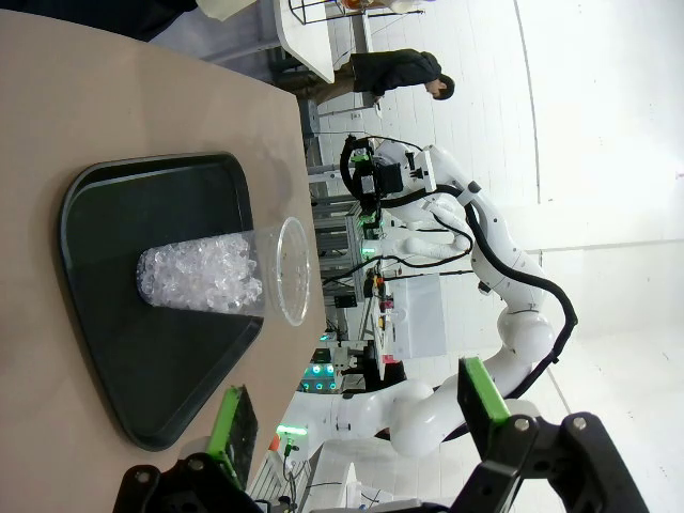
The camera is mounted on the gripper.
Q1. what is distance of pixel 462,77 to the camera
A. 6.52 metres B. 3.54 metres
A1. B. 3.54 metres

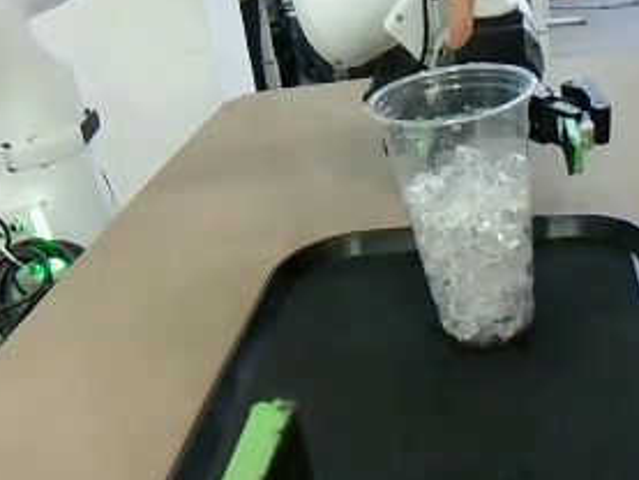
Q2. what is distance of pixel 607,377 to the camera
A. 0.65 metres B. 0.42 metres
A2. B. 0.42 metres

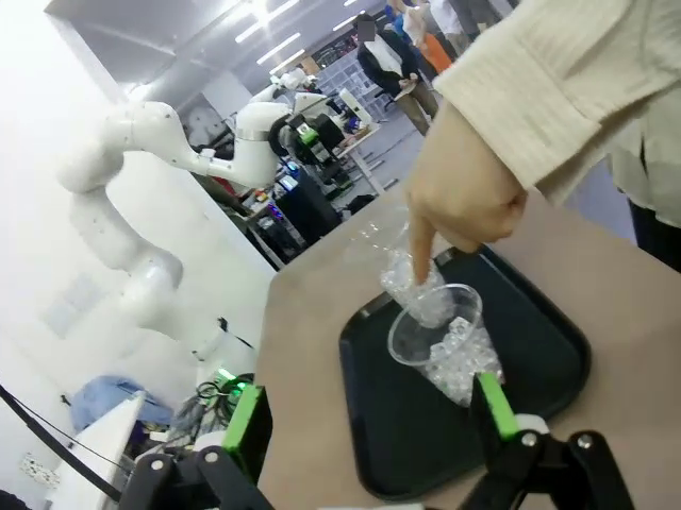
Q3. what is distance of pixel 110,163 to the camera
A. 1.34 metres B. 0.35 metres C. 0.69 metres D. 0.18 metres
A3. C. 0.69 metres

